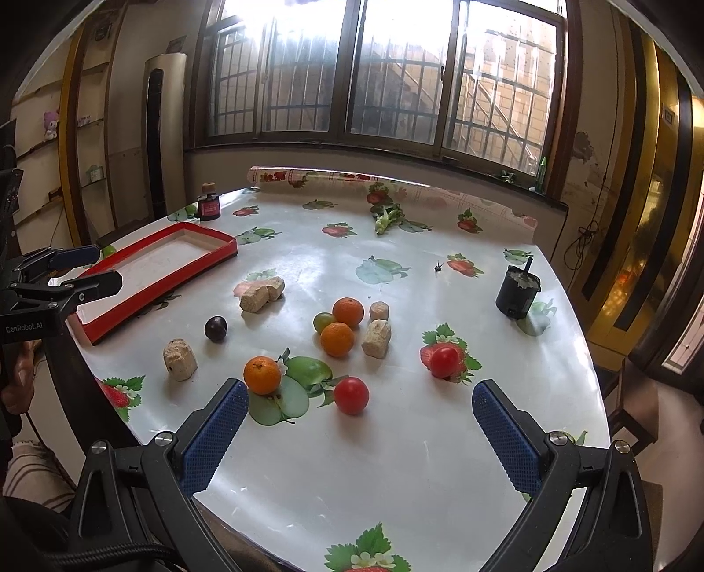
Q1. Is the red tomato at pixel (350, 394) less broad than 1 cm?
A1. No.

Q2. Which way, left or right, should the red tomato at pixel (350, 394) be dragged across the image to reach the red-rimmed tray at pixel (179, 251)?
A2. left

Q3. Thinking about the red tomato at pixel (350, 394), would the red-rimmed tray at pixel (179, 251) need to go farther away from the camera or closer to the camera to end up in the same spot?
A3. closer

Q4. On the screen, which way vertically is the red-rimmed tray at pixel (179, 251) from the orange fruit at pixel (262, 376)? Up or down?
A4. up

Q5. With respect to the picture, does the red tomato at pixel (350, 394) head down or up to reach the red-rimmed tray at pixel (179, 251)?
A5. up

